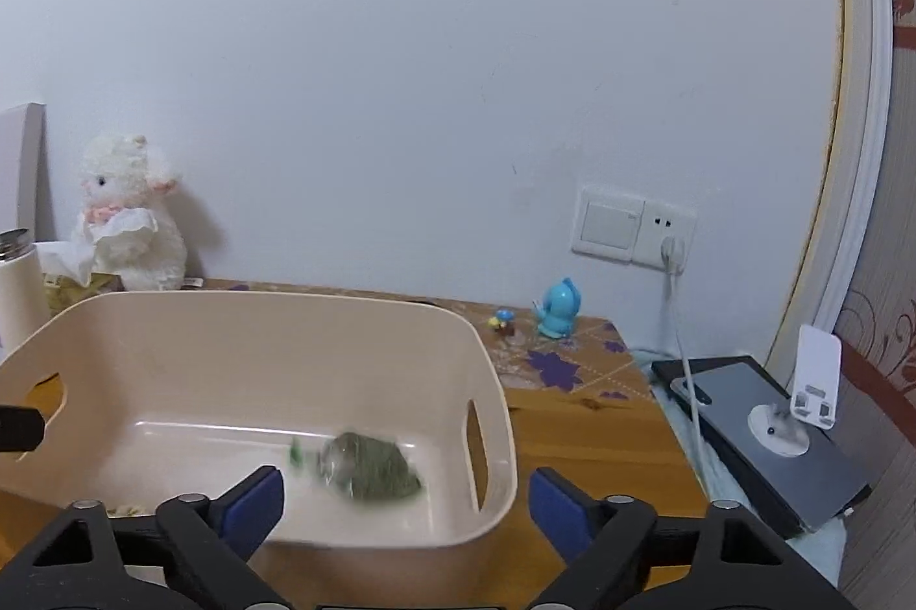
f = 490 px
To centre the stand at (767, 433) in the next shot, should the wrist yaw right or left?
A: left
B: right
B: right
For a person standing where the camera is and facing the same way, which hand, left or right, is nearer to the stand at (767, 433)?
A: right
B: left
A: right
